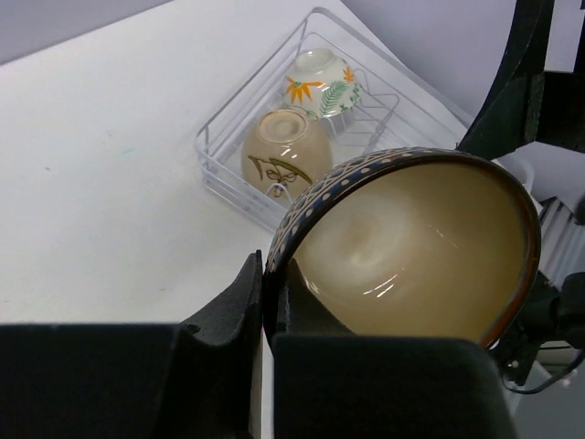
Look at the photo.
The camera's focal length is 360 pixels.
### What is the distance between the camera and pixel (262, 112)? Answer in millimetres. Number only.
543

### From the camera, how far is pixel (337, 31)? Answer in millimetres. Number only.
667

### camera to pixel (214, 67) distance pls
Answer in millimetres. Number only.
542

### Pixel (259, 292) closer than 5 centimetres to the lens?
No.

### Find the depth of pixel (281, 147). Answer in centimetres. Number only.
39.8

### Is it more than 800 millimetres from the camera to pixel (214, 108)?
No.

